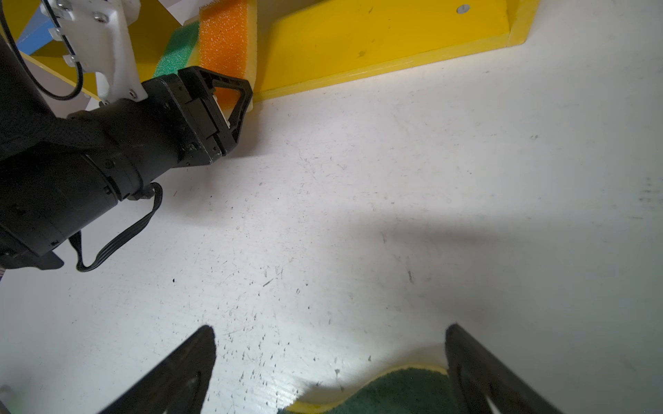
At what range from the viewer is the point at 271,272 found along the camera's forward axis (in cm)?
20.8

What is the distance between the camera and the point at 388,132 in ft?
0.67

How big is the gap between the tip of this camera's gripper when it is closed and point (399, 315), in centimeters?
8.3

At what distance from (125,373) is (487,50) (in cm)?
44.5

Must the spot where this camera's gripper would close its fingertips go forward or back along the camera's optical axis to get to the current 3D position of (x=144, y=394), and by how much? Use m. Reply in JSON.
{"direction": "back", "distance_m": 0.033}

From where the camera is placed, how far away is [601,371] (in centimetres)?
11.6

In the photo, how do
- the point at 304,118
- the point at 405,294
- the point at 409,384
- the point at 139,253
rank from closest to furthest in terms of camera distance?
the point at 409,384, the point at 405,294, the point at 304,118, the point at 139,253

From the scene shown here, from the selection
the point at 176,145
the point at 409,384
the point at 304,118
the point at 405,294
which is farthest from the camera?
the point at 304,118

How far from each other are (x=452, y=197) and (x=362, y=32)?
0.18 meters

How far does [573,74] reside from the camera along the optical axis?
0.528ft

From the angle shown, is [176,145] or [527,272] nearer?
[527,272]

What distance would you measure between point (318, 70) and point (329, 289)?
205 millimetres

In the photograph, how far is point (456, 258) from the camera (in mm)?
156

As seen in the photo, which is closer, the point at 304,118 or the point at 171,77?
the point at 171,77

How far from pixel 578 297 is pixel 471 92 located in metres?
0.14

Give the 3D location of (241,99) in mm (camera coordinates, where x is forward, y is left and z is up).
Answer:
(237, 91, 98)

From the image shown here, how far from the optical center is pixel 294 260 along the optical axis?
0.20 meters

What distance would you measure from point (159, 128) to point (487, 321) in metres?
0.26

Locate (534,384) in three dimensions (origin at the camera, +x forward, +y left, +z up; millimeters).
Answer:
(124, -108, -91)

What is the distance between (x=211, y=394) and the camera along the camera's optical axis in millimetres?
196

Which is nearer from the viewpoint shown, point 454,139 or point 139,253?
point 454,139

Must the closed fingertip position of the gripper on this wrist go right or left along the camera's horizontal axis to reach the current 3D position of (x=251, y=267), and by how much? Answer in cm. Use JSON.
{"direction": "left", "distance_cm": 7.3}

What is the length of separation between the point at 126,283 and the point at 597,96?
472mm

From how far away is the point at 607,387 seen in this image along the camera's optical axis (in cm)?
11.4

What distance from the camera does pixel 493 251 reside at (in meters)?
0.15

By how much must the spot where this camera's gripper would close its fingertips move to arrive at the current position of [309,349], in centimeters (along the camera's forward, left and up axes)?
(8.1, 1.5, -5.3)

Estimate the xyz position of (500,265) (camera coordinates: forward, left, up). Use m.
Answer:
(0.145, -0.106, -0.036)
